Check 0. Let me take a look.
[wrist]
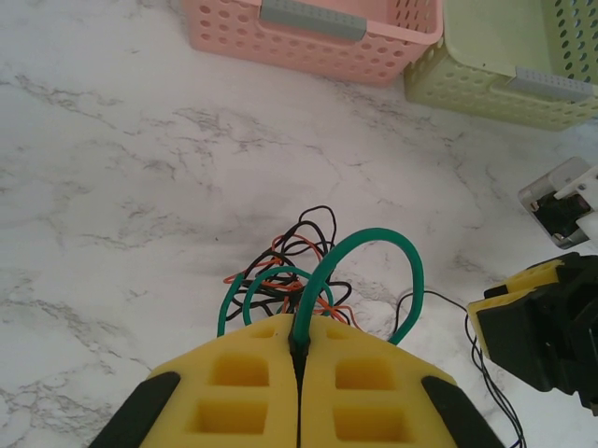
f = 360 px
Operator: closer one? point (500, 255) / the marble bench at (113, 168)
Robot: The marble bench at (113, 168) is the nearer one.
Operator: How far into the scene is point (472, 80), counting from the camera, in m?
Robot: That's 0.32m.
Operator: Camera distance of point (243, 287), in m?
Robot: That's 0.27m.
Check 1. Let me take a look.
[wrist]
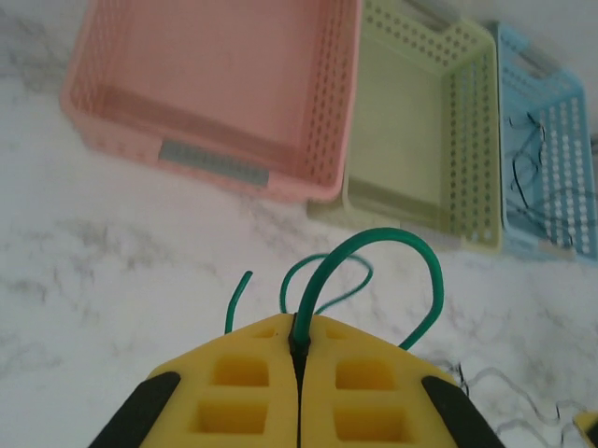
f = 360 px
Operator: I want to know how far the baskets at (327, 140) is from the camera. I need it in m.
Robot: It's about 0.34m away.
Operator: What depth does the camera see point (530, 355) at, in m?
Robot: About 0.51m from the camera.
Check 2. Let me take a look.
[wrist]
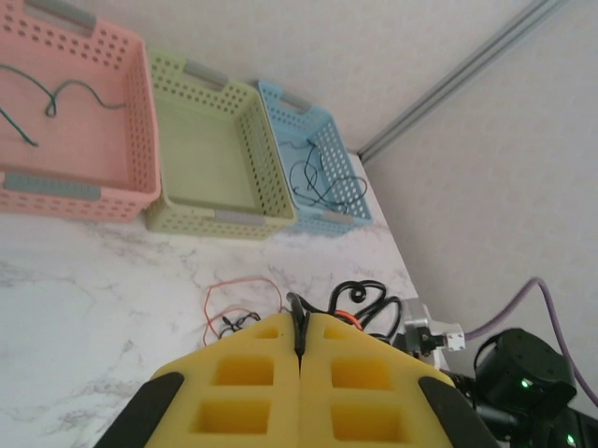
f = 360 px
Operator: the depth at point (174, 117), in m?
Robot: It's roughly 0.62m from the lens.
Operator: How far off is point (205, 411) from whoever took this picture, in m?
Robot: Roughly 0.06m from the viewpoint.
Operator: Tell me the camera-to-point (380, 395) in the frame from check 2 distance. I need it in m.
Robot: It's 0.06m away.
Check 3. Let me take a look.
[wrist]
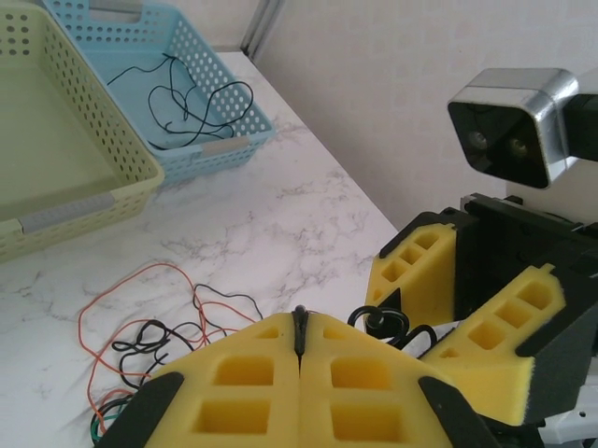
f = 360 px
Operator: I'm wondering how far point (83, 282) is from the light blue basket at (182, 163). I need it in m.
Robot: About 0.18m, straight-line.
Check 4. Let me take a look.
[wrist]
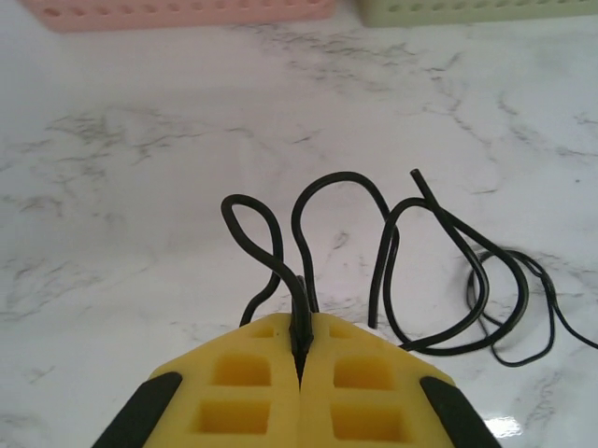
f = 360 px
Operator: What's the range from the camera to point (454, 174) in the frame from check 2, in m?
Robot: 0.87m from the camera.
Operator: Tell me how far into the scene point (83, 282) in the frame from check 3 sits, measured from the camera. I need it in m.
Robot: Roughly 0.38m.
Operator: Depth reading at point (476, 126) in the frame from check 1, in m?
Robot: Estimated at 0.45m.
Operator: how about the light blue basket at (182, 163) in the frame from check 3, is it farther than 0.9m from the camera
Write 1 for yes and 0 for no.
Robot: 0
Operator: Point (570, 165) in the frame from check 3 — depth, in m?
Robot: 0.14m.
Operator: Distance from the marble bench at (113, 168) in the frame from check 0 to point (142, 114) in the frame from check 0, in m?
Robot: Somewhere around 0.05m.
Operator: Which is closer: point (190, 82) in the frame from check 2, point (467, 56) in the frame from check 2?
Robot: The closer one is point (190, 82) in the frame from check 2.
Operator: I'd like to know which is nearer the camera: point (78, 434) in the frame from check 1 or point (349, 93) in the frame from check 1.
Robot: Point (78, 434) in the frame from check 1 sits closer.
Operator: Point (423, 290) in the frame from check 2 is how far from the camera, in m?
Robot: I'd say 0.90m.
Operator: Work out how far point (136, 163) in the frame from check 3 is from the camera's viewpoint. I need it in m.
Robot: 0.42m.
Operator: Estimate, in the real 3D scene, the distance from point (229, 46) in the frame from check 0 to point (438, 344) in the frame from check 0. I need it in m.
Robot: Roughly 0.31m.
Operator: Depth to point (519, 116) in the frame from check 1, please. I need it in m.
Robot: I'd estimate 0.60m.
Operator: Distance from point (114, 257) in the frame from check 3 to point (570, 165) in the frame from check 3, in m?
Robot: Somewhere around 0.42m.
